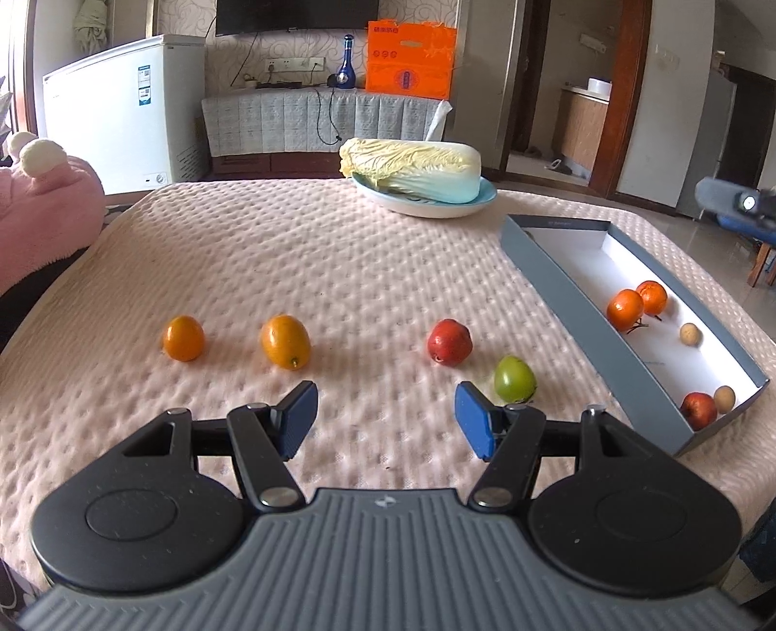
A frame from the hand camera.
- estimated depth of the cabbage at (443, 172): 44.6 cm
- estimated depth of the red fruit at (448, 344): 24.0 cm
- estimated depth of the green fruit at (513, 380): 22.0 cm
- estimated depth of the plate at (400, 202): 42.1 cm
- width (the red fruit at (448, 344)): 3.1 cm
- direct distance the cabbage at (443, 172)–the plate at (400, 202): 8.0 cm
